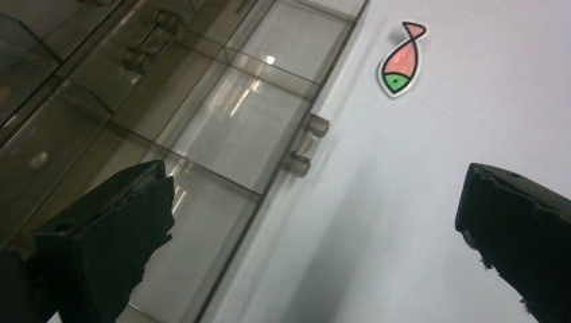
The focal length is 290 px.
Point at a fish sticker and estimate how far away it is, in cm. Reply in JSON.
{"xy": [399, 66], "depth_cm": 18.8}
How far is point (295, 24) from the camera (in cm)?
20.8
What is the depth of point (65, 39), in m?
0.10
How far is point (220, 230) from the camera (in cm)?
15.3
